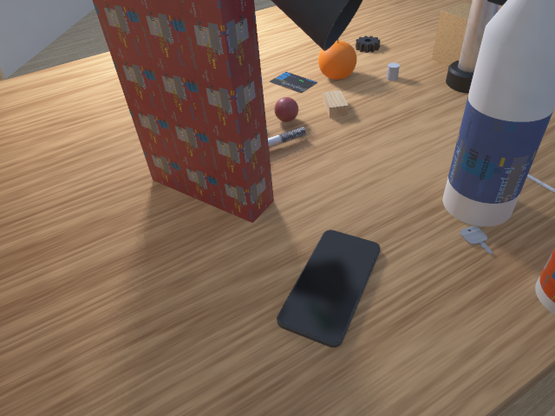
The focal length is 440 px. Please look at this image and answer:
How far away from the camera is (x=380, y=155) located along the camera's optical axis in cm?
68.9

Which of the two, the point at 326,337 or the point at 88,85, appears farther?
the point at 88,85

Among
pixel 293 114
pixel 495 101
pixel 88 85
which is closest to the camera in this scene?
pixel 495 101

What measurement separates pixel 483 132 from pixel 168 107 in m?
0.370

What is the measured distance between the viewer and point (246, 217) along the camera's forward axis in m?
0.595

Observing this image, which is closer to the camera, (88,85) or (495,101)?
(495,101)

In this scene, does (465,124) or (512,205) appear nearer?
(465,124)

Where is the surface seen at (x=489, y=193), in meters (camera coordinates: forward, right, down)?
(0.526, 0.255, -0.017)

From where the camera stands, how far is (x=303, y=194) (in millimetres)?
632

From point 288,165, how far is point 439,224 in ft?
0.796

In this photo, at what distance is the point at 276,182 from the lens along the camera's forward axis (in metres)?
0.657

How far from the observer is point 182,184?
63.7 cm

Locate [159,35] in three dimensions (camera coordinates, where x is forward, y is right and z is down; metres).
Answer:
(0.474, -0.128, -0.187)

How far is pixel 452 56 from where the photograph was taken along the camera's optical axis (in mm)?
878

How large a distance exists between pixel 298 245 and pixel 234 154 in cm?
14.1

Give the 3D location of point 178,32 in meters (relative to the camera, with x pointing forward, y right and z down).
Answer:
(0.456, -0.103, -0.183)

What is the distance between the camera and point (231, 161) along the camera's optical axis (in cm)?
53.8

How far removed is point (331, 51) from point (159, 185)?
0.424 meters

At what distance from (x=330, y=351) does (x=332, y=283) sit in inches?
3.17

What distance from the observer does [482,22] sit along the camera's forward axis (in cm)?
73.7

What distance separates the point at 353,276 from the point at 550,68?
0.288 metres

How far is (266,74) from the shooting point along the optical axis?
0.926 metres

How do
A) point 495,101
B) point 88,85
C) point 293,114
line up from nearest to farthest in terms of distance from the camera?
point 495,101 < point 293,114 < point 88,85
